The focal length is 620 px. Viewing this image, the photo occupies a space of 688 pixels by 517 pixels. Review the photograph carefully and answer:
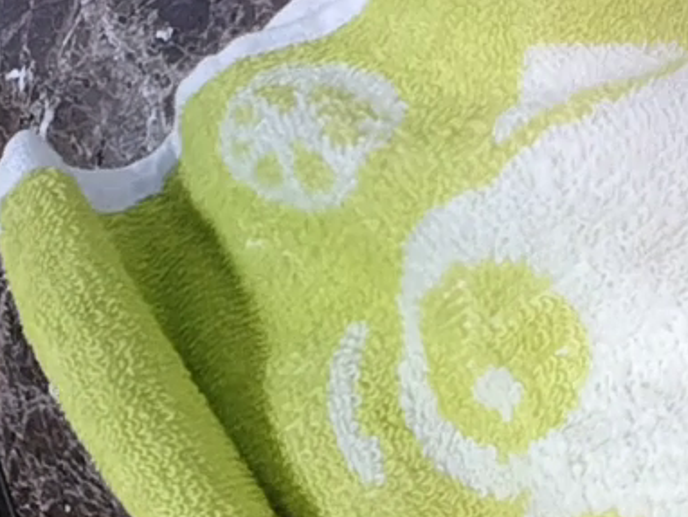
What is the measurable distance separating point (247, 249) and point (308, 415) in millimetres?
30

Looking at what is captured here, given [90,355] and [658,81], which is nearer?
[658,81]

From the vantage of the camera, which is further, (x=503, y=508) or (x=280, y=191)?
(x=280, y=191)

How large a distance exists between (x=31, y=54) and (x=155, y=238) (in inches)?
6.15

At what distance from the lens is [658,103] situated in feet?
0.222

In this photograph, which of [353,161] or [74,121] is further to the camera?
[74,121]

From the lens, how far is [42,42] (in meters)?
0.211

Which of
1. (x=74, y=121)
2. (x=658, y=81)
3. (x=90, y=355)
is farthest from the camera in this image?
(x=74, y=121)

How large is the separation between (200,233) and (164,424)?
0.037 meters

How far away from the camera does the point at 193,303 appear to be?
0.103 m

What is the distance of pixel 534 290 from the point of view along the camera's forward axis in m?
0.073

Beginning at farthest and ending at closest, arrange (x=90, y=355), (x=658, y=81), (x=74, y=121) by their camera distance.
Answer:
1. (x=74, y=121)
2. (x=90, y=355)
3. (x=658, y=81)

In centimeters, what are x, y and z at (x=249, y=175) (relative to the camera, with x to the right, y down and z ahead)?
(-1.5, -1.4, 10.0)

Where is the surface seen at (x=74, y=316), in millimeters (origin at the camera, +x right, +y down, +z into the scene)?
(-43, 9, 92)

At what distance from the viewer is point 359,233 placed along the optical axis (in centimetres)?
8.9

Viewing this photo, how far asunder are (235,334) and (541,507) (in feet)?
0.180

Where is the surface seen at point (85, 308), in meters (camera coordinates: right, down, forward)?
(-0.041, 0.008, 0.092)

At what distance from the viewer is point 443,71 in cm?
8.8

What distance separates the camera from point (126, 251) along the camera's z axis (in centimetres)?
10.9

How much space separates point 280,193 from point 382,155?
0.018 meters

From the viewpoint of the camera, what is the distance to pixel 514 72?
81 mm

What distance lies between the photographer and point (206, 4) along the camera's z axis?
0.150 metres
